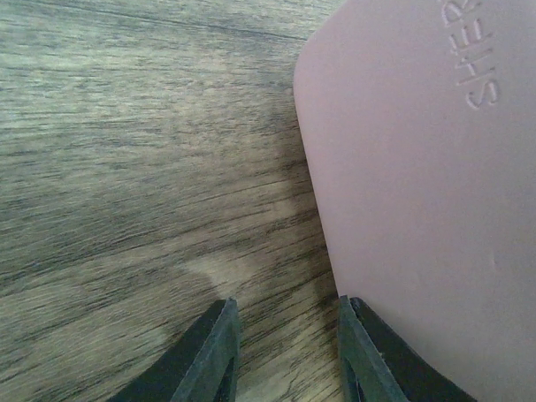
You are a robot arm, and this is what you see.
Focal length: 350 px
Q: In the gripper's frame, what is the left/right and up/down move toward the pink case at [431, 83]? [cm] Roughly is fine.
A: right: 3 and up: 6
